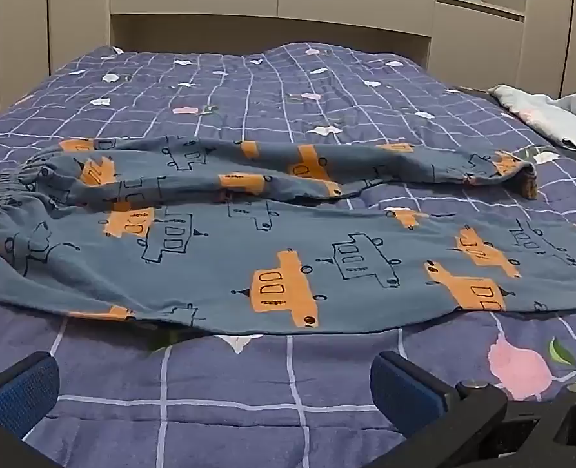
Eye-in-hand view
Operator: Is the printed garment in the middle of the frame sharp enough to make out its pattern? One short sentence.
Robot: Yes, the printed pattern is clear enough to make out.
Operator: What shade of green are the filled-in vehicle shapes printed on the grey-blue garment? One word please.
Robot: Orange
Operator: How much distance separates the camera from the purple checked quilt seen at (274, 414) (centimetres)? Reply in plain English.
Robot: 23.5 cm.
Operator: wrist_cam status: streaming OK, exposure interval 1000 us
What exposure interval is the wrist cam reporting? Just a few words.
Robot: 1000 us
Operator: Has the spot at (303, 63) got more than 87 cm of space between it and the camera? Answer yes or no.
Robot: Yes.
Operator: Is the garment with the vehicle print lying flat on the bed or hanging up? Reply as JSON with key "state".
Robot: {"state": "lying flat"}
